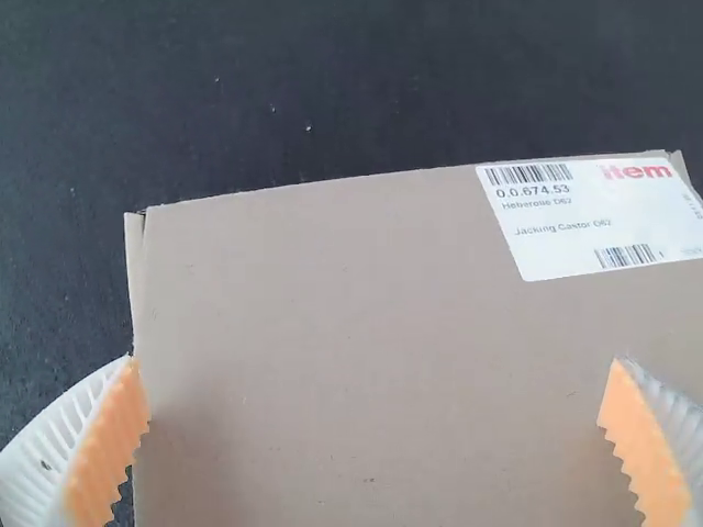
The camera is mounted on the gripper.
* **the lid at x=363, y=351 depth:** 14.0 cm.
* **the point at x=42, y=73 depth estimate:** 25.5 cm.
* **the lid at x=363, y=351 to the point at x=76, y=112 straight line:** 20.6 cm.
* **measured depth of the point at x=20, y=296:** 22.9 cm.
